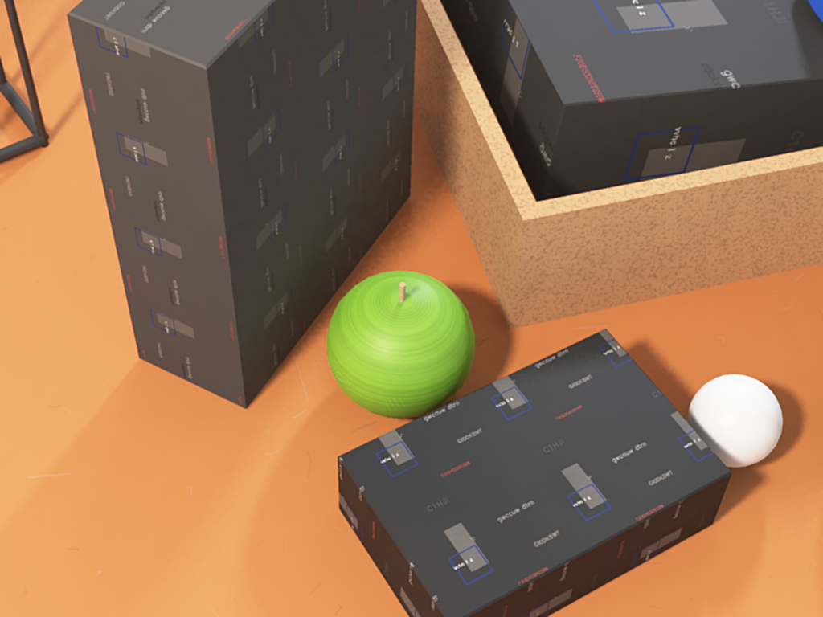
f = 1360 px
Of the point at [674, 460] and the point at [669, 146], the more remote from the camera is the point at [669, 146].
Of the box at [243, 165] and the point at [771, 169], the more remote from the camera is the point at [771, 169].
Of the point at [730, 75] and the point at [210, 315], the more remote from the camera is the point at [730, 75].
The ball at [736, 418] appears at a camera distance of 57.0 cm.
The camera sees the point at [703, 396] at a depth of 58.2 cm.
